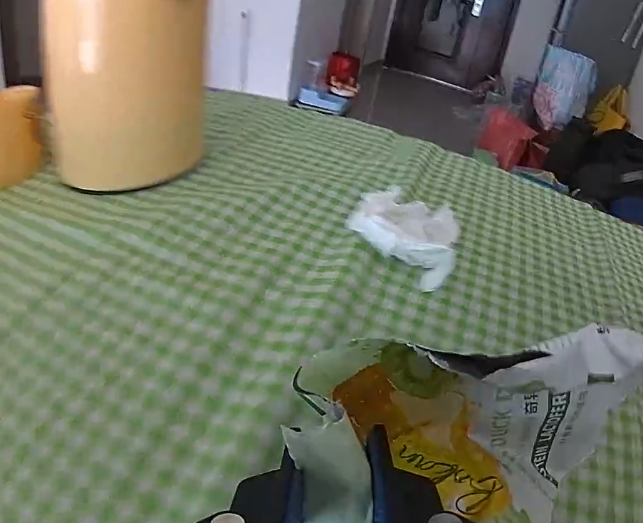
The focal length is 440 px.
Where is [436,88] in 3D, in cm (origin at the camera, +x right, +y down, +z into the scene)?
(109.3, -171.6, 396.3)

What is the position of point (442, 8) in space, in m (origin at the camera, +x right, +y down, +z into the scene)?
(1.182, -2.637, 3.838)

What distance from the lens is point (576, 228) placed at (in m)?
0.40

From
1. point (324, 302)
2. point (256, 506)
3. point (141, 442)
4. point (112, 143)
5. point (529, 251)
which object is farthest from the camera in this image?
point (529, 251)

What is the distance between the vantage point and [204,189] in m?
0.34

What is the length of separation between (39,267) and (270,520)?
251mm

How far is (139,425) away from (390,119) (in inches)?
116.79

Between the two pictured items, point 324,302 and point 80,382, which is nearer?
point 80,382

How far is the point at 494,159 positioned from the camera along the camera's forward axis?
2183mm

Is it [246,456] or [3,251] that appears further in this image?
[3,251]

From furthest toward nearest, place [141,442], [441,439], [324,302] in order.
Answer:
[324,302] → [141,442] → [441,439]

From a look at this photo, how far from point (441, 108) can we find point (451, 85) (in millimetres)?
1119

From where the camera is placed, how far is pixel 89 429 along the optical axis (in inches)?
6.57

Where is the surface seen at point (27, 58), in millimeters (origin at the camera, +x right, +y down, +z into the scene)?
(-2630, -1962, 3021)

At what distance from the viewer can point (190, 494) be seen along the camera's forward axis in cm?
15.2

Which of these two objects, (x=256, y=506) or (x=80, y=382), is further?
(x=80, y=382)

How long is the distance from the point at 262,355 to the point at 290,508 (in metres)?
0.14

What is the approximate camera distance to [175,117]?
317mm

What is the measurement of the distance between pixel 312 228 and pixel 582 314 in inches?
8.17

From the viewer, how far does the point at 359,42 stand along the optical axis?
11.793 ft

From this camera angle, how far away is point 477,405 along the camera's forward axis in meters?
0.13

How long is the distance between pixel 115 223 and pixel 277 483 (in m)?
0.26

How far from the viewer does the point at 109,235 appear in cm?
27.9
